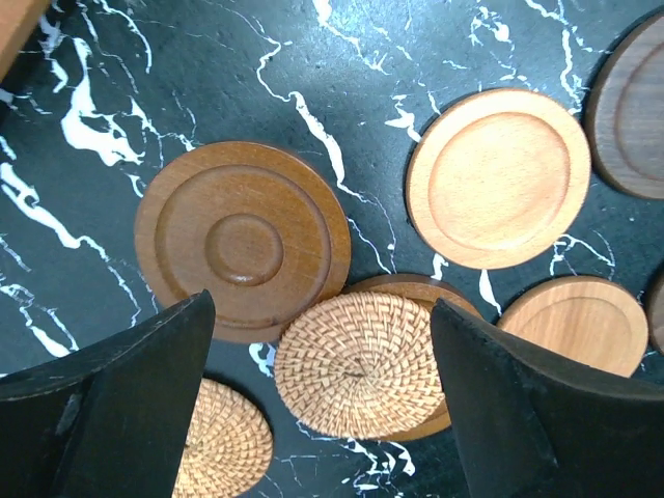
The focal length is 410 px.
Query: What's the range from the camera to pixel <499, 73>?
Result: Roughly 18.7 centimetres
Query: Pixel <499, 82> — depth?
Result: Roughly 18.8 centimetres
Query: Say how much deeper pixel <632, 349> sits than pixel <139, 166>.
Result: Roughly 3.3 centimetres
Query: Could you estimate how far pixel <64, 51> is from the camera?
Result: Roughly 18.2 centimetres
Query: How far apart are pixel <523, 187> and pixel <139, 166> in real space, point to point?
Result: Roughly 19.0 centimetres
